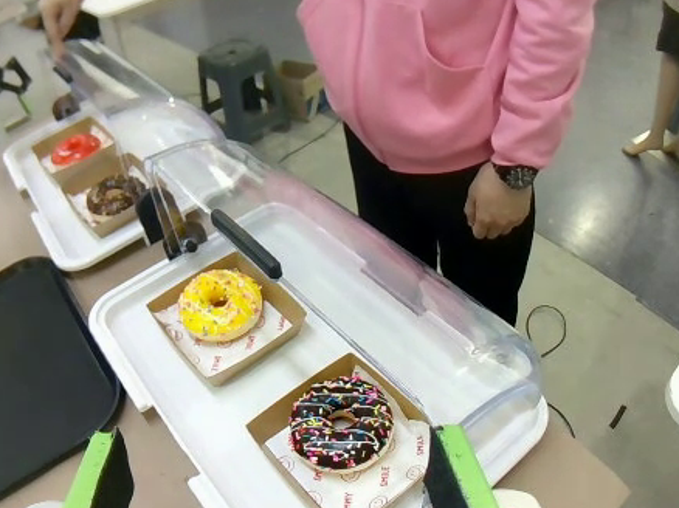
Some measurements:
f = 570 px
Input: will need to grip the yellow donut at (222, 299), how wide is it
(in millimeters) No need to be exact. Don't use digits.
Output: Ninety-one millimetres
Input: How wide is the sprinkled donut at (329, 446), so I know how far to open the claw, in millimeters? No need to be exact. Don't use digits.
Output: Ninety-three millimetres
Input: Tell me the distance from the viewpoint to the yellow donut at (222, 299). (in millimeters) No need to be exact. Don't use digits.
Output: Six hundred thirty-two millimetres
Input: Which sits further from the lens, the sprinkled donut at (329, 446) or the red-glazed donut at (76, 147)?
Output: The red-glazed donut
